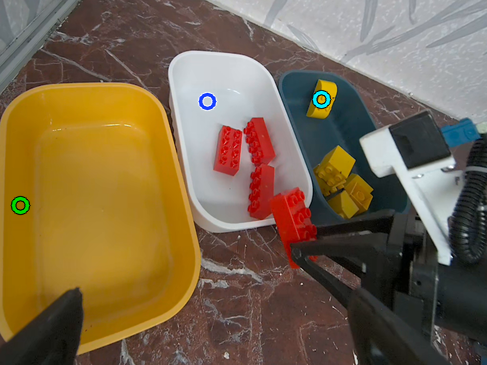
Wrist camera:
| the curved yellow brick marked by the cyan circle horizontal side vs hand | right |
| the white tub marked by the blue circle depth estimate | 43.5 cm |
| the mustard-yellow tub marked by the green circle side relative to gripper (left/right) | left |
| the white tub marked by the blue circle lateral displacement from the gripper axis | left by 0.7 cm |
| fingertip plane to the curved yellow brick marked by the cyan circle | 38.9 cm |
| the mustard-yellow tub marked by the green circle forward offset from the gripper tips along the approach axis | 15.3 cm |
